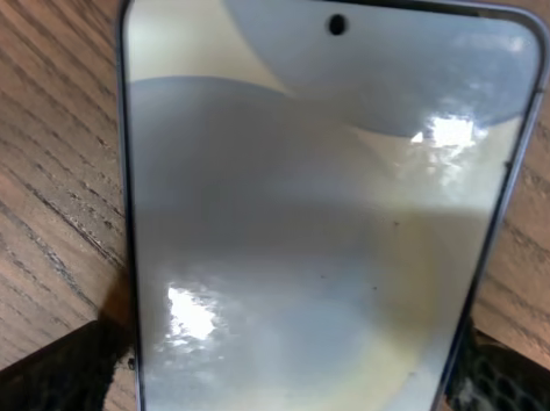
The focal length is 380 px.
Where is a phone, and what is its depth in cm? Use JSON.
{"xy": [318, 199], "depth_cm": 8.4}
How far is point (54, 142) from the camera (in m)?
0.081
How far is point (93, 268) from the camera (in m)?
0.092
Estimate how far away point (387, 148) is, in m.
0.080
